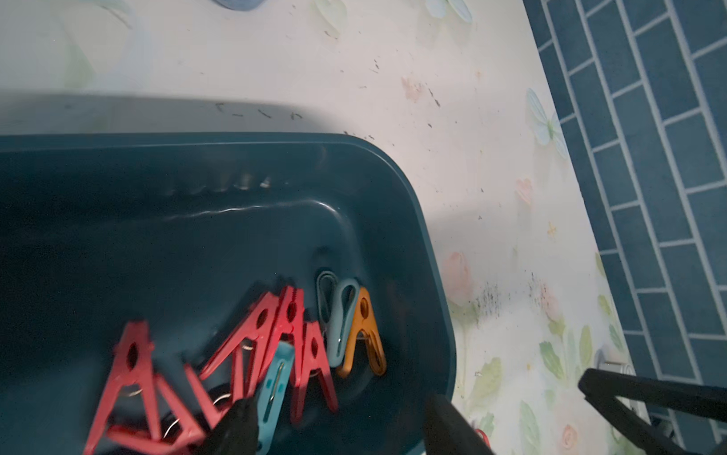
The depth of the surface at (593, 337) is 42.9 cm.
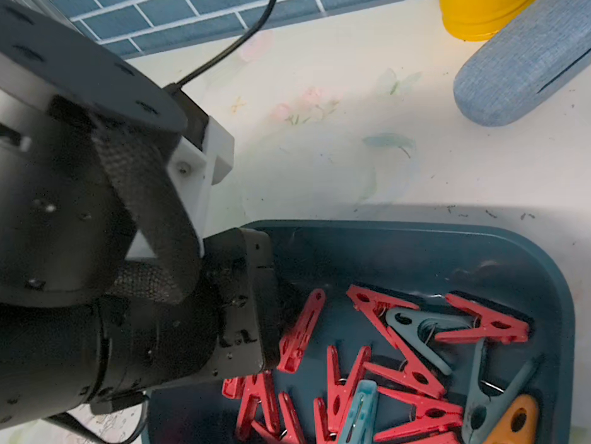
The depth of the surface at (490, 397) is 22.3 cm.
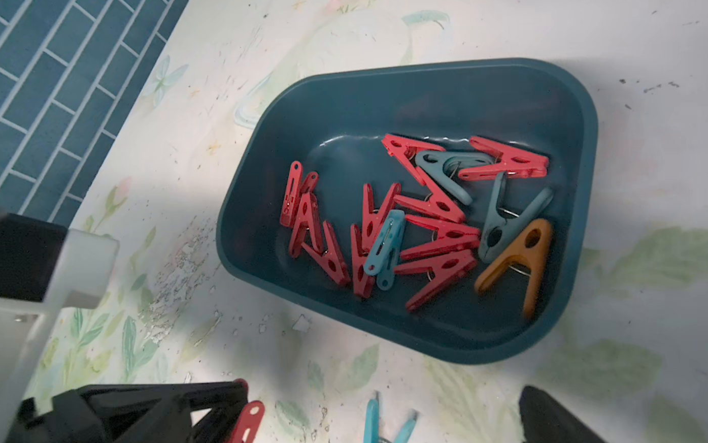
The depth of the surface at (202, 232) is 38.8 cm.
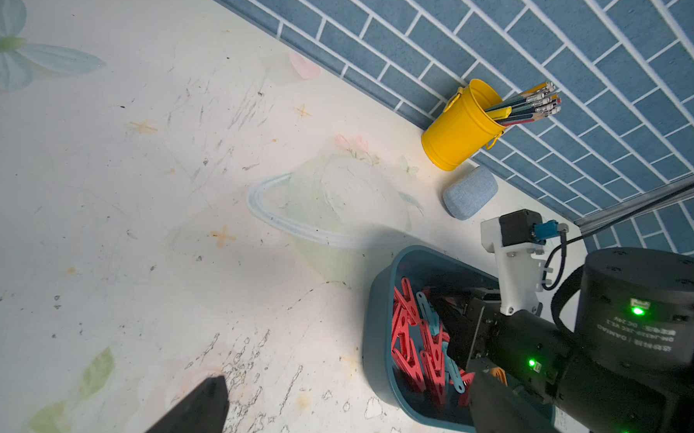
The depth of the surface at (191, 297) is 23.5 cm.
